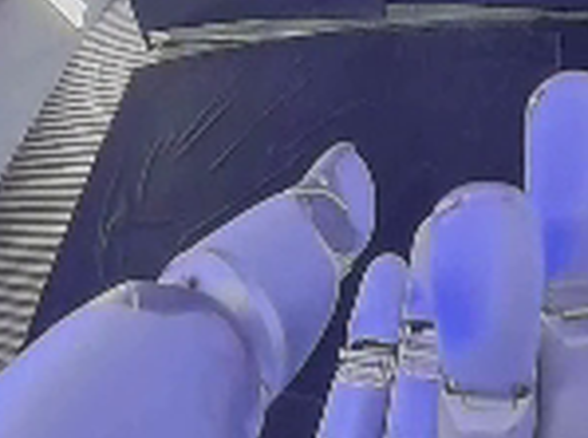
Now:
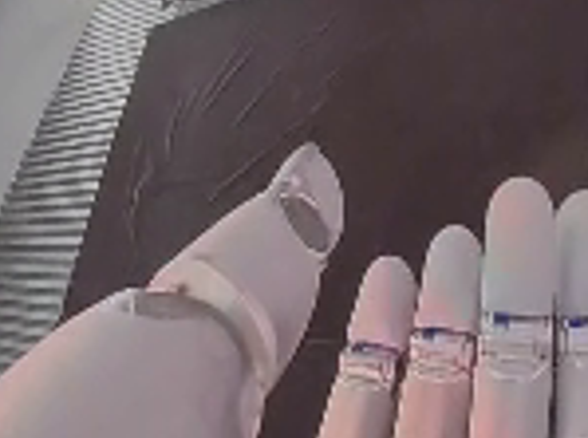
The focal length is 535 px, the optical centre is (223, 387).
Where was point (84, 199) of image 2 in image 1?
[56, 228]
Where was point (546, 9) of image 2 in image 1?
[514, 90]
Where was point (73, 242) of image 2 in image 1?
[41, 270]
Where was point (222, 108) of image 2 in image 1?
[196, 156]
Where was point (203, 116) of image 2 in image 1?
[177, 162]
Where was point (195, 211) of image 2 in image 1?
[163, 253]
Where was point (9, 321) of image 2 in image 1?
out of view
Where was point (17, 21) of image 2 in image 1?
[2, 45]
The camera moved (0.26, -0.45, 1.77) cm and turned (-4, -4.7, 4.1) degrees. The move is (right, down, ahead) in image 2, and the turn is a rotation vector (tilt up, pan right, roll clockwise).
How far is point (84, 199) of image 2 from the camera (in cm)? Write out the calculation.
In image 1: (56, 228)
Lens distortion: too large to triangulate
Depth ≈ 116.0 cm
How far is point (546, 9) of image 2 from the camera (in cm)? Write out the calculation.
In image 1: (514, 90)
Lens distortion: too large to triangulate
Depth ≈ 81.2 cm
